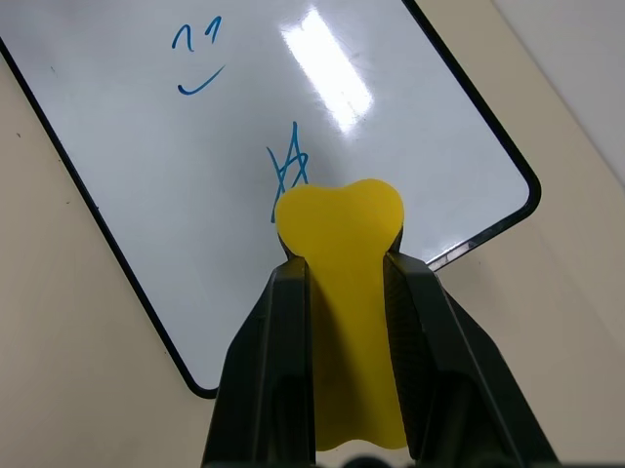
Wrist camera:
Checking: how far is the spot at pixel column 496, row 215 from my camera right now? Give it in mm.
~179 millimeters
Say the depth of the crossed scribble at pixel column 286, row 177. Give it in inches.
~7.7 inches
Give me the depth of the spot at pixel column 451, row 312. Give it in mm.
~70 millimeters
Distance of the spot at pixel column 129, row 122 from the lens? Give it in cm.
~20.9 centimeters
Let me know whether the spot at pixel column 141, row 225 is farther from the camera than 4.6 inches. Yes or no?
yes
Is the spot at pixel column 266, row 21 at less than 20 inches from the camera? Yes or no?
yes
